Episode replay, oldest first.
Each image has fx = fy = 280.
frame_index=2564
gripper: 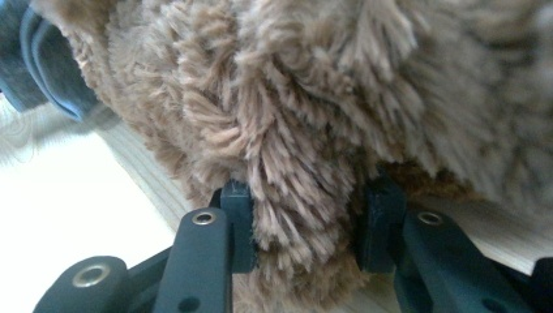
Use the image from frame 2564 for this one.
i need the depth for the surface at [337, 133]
Around 71 millimeters
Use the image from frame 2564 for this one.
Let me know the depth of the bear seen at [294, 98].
Around 68 millimeters
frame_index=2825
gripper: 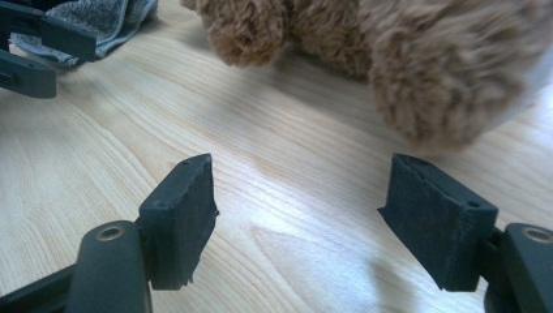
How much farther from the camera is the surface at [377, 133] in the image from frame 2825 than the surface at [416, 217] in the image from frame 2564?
93 millimeters
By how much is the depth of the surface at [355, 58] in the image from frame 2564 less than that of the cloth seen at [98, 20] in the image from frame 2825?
257 millimeters
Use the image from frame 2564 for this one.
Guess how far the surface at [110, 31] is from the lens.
Around 129 millimeters
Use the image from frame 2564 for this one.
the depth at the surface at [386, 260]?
Around 76 millimeters
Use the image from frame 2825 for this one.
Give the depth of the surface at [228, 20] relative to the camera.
Around 177 millimeters
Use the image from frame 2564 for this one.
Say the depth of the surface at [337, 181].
Around 73 millimeters
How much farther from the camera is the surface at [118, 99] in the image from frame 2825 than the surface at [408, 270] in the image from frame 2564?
180 millimeters
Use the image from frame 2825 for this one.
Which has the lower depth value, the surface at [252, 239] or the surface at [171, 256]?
The surface at [171, 256]
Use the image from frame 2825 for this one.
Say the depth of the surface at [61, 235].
Around 151 millimeters
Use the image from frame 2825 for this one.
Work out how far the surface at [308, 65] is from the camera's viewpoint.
Around 229 millimeters
